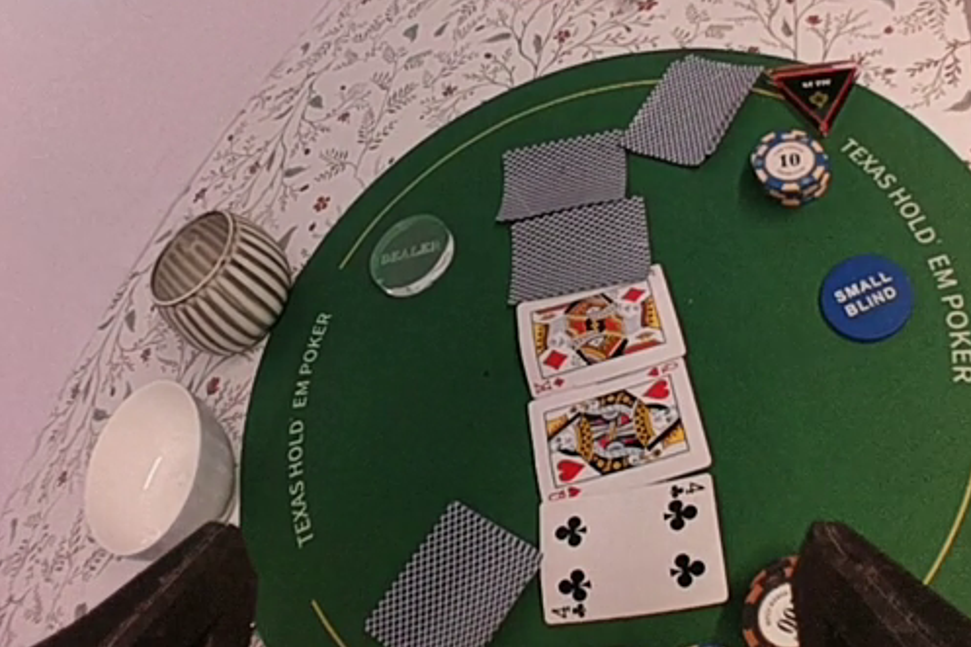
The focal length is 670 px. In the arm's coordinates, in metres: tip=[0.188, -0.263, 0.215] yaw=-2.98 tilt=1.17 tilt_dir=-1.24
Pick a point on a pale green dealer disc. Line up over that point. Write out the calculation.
Pale green dealer disc: at (413, 255)
Going straight down, the gripper lands at: (696, 640)
Error right in the picture ≈ -0.155 m
Error up in the picture ≈ 0.247 m
Picture right, in the arm's axes = (cos(yaw), sin(yaw)) = (cos(-2.98), sin(-2.98)) = (-0.987, -0.161)
Picture up, in the arm's axes = (-sin(yaw), cos(yaw)) = (0.161, -0.987)
Move = error right × picture right + error up × picture up = -0.155 × (-0.987, -0.161) + 0.247 × (0.161, -0.987) = (0.193, -0.219) m
New position = tip + move = (0.188, -0.263) + (0.193, -0.219) = (0.381, -0.482) m
Distance to move = √(0.193² + (-0.219)²) = 0.292 m
Lined up before the move (within 0.02 m)? 0.292 ≥ 0.02, so no
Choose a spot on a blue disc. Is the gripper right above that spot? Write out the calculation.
Blue disc: at (868, 294)
Going straight down, the gripper lands at: (696, 640)
Error right in the picture ≈ 0.107 m
Error up in the picture ≈ 0.149 m
Picture right, in the arm's axes = (cos(yaw), sin(yaw)) = (cos(-2.98), sin(-2.98)) = (-0.987, -0.161)
Picture up, in the arm's axes = (-sin(yaw), cos(yaw)) = (0.161, -0.987)
Move = error right × picture right + error up × picture up = 0.107 × (-0.987, -0.161) + 0.149 × (0.161, -0.987) = (-0.082, -0.164) m
New position = tip + move = (0.188, -0.263) + (-0.082, -0.164) = (0.106, -0.427) m
Distance to move = √((-0.082)² + (-0.164)²) = 0.183 m
Lined up (within 0.02 m)? 0.183 ≥ 0.02, so no
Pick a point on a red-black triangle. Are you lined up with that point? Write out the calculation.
Red-black triangle: at (815, 88)
Going straight down, the gripper lands at: (696, 640)
Error right in the picture ≈ 0.123 m
Error up in the picture ≈ 0.298 m
Picture right, in the arm's axes = (cos(yaw), sin(yaw)) = (cos(-2.98), sin(-2.98)) = (-0.987, -0.161)
Picture up, in the arm's axes = (-sin(yaw), cos(yaw)) = (0.161, -0.987)
Move = error right × picture right + error up × picture up = 0.123 × (-0.987, -0.161) + 0.298 × (0.161, -0.987) = (-0.073, -0.314) m
New position = tip + move = (0.188, -0.263) + (-0.073, -0.314) = (0.115, -0.577) m
Distance to move = √((-0.073)² + (-0.314)²) = 0.322 m
Lined up (within 0.02 m)? 0.322 ≥ 0.02, so no
